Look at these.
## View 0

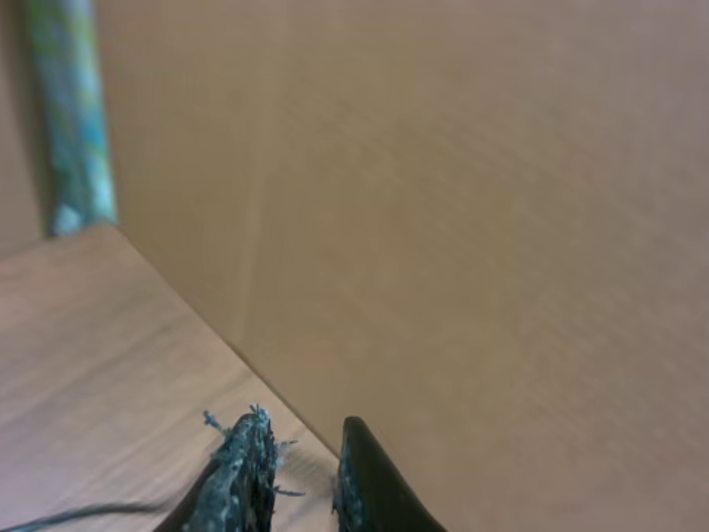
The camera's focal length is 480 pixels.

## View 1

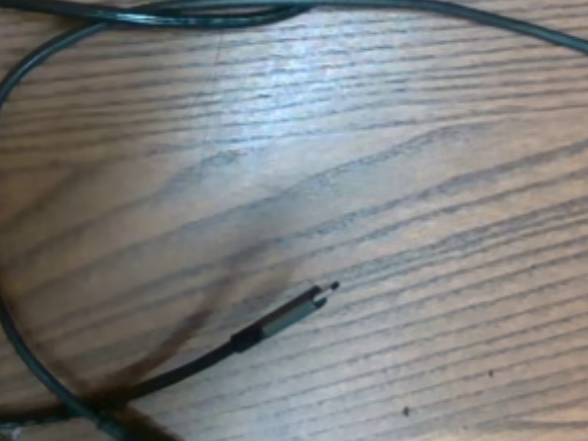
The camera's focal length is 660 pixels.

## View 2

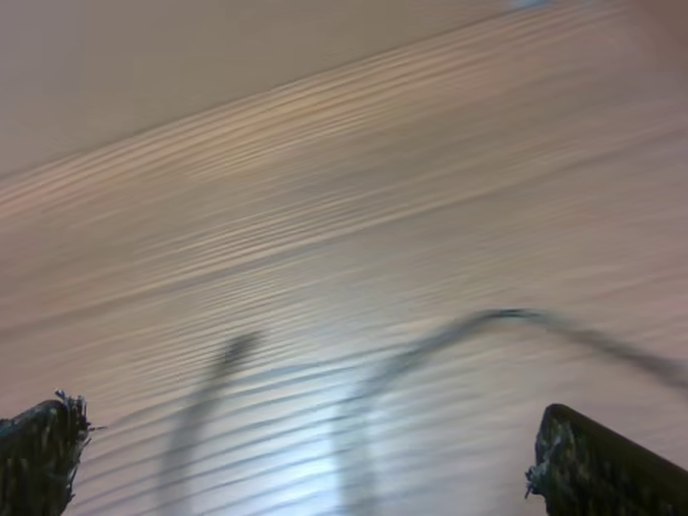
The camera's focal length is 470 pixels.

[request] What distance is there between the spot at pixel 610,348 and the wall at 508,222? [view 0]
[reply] 2.6 in.
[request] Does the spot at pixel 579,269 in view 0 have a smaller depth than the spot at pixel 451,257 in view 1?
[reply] Yes.
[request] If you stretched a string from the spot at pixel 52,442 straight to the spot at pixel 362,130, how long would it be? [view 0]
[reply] 13.2 in.
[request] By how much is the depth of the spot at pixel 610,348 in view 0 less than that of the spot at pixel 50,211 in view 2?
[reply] 7.5 in.
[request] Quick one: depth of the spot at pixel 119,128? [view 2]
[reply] 16.5 in.
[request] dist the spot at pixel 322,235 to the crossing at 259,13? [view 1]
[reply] 3.2 in.
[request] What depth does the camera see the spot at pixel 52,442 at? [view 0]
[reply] 13.9 in.
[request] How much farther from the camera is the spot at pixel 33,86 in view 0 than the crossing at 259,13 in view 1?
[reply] 6.2 in.
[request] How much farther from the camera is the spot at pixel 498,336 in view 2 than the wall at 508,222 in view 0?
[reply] 3.6 in.
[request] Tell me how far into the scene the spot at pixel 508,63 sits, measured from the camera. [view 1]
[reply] 9.6 in.
